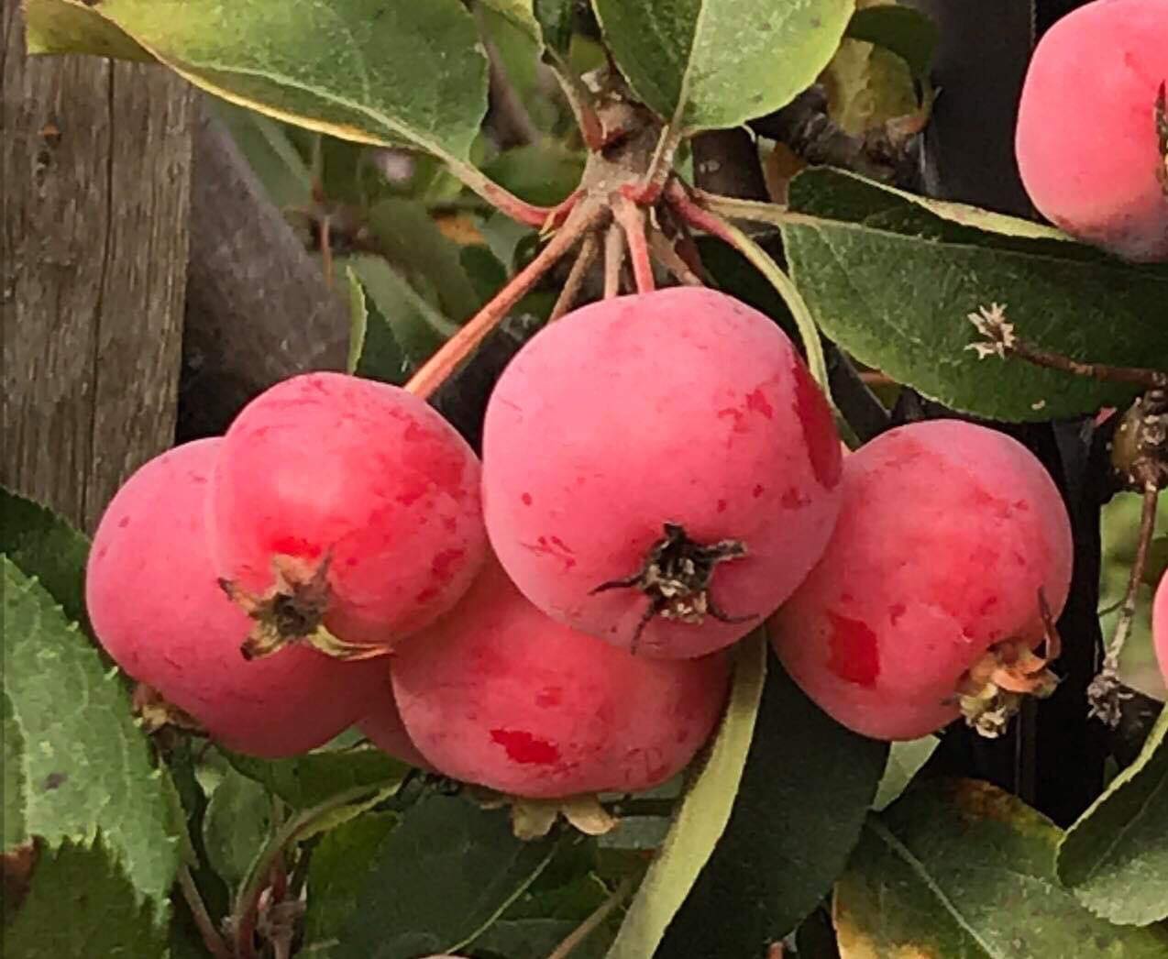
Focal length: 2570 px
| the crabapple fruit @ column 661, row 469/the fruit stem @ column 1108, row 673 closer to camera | The crabapple fruit |
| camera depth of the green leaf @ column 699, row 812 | 10.1 in |
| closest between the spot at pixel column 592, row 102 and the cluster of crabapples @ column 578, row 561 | The cluster of crabapples @ column 578, row 561 |
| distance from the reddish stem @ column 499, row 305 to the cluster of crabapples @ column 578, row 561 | 1.7 in |
